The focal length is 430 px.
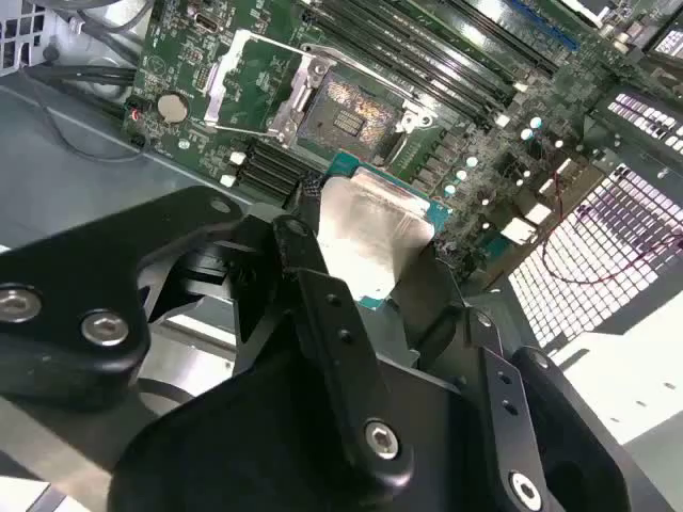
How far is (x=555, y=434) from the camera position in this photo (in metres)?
0.096

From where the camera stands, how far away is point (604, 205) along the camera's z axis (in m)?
0.274

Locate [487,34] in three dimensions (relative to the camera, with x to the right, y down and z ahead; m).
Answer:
(0.092, -0.137, 0.262)

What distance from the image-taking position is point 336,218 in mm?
144

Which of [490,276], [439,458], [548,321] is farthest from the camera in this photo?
[490,276]

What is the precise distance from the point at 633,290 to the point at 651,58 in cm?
12.2

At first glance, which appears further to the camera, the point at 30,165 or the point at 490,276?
the point at 490,276

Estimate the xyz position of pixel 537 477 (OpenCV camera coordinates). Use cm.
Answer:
(3.3, 3.7, 6.9)

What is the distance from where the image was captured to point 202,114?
0.984ft

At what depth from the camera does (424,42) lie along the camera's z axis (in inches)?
10.53

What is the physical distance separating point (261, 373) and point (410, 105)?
26.0cm

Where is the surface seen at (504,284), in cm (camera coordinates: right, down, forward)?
(12.9, 2.4, 33.1)

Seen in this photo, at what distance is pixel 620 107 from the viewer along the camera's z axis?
10.53 inches

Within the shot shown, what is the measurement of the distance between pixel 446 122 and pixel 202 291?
0.248 m

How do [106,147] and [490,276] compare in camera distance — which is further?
[490,276]

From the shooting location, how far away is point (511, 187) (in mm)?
326

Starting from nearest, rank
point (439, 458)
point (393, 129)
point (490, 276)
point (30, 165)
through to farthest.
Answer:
point (439, 458) < point (30, 165) < point (393, 129) < point (490, 276)

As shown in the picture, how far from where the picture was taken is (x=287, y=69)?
11.11 inches

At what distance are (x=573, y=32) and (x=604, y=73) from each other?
4.2 cm

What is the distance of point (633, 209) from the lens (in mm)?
253

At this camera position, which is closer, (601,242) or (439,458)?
(439,458)

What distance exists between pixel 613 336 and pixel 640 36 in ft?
0.600

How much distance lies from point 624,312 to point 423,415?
207 mm
